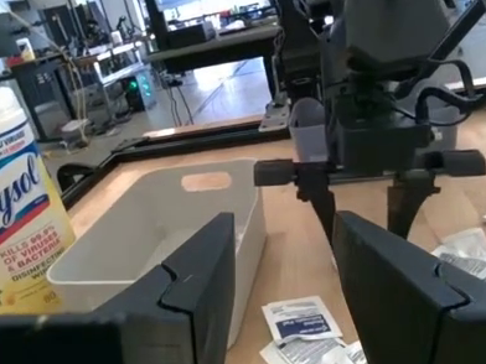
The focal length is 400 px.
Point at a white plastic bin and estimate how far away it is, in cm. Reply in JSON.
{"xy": [159, 213], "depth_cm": 46.2}
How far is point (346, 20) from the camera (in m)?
0.249
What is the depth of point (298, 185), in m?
0.323
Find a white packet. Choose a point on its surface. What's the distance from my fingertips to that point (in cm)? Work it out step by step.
Where the fingertips would meet: pixel (281, 225), depth ≈ 11.0 cm
White packet: pixel (299, 318), depth ≈ 30.0 cm
Forward = object depth - fingertip depth = 30.0 - 11.0 = 19.0 cm
Right of the fingertips ≈ 3.1 cm
Down from the fingertips ≈ 10.4 cm
Straight-line distance = sqrt(forward^2 + right^2 + down^2) = sqrt(19.0^2 + 3.1^2 + 10.4^2) = 21.9 cm
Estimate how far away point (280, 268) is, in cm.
36.9
